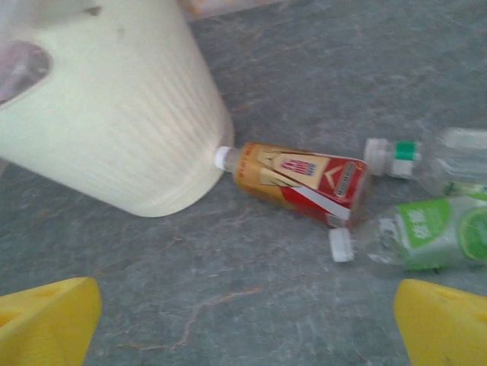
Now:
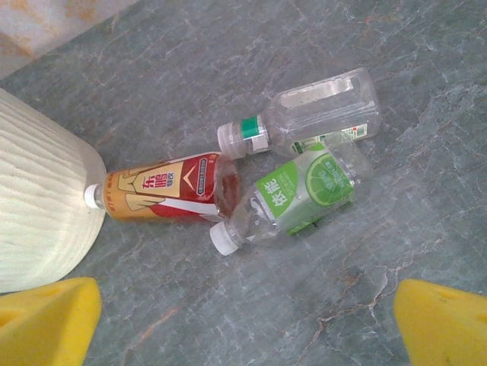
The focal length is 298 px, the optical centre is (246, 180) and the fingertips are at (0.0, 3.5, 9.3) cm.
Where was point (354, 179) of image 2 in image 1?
out of view
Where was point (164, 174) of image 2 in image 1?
[306, 162]
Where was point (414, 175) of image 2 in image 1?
out of view
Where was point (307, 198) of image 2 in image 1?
[453, 243]
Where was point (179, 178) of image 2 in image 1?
[320, 171]
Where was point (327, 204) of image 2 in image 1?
[473, 258]
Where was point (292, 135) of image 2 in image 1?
[455, 174]
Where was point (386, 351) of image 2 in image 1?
out of view
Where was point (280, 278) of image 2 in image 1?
[379, 307]
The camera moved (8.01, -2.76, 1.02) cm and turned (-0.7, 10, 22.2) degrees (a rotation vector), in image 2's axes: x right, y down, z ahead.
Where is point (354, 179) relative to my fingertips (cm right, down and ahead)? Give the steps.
In image 1: out of view, so can't triangulate
Depth by eye: about 25.7 cm
Right of the camera = (x - centre x) * depth / focal length = (354 - 246) * 25.7 / 298 = 9.3 cm
Down from the camera = (y - centre y) * depth / focal length = (179 - 180) * 25.7 / 298 = -0.1 cm
Offset = (right, down, depth) - fingertips = (9.3, -0.1, 25.7) - (0.0, 3.5, 9.3) = (9.3, -3.6, 16.4) cm
Is that point where the fingertips would close? no
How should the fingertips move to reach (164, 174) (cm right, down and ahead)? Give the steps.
In image 1: (306, 162)
Lens distortion: small
Without the rotation = (306, 162) rotated by (0.7, -10, -22.2) degrees = (243, 148)
Shift in x = 243 - 164 = 79 px
Pixels from centre = 243 - 246 = -3 px
Depth = (focal length * move right - pixels from centre * move ahead) / shift = (298 * 8.01 - (-3) * 1.02) / 79 = (2386.98 - (-3.06)) / 79 = 2390.04 / 79 = 30.3 cm
Right of the camera = (x - centre x) * depth / focal length = (164 - 246) * 30.3 / 298 = -8.3 cm
Down from the camera = (y - centre y) * depth / focal length = (174 - 180) * 30.3 / 298 = -0.6 cm
Offset = (right, down, depth) - fingertips = (-8.3, -0.6, 30.3) - (0.0, 3.5, 9.3) = (-8.3, -4.1, 21.0) cm
Is that point where the fingertips would close? no
